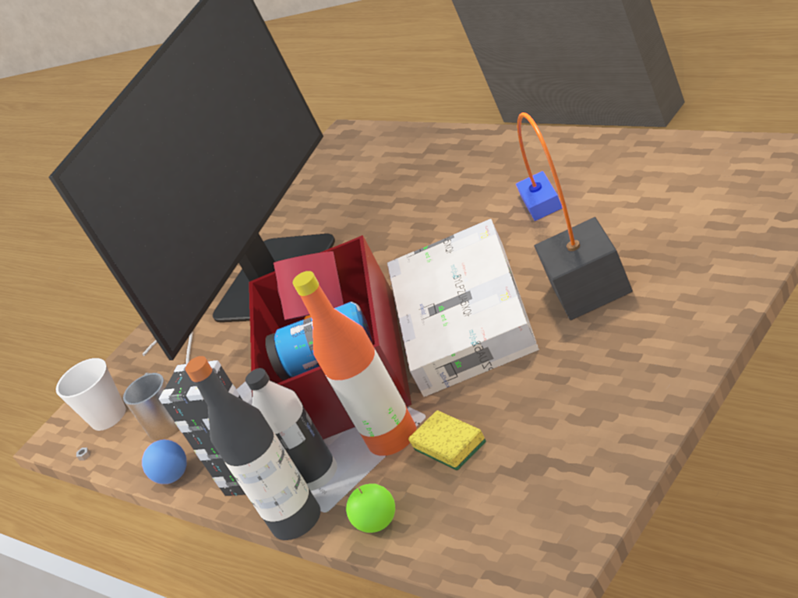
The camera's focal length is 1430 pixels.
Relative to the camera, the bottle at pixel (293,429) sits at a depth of 197 centimeters.
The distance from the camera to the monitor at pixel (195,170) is 233 centimeters.
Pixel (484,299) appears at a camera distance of 212 centimeters.
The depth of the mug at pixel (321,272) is 214 centimeters.
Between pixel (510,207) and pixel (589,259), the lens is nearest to pixel (589,259).
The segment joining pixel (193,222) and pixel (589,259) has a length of 67 centimeters.
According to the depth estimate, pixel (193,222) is 232 centimeters from the camera.
